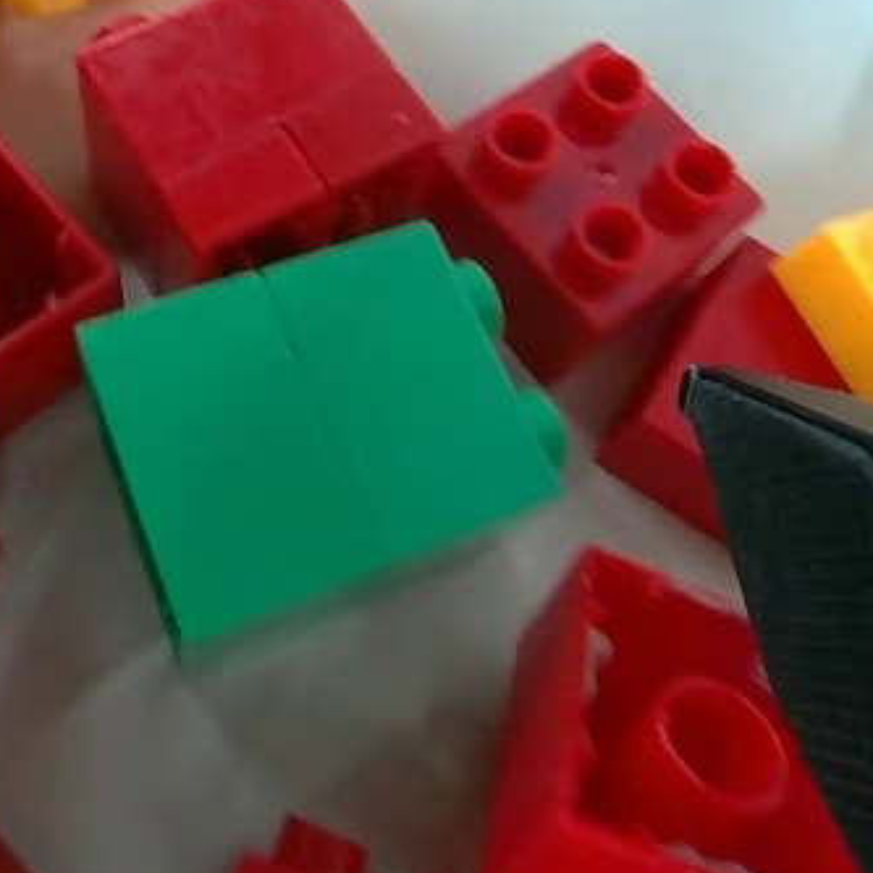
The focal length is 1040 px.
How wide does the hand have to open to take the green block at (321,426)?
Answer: Approximately 3.8 cm.
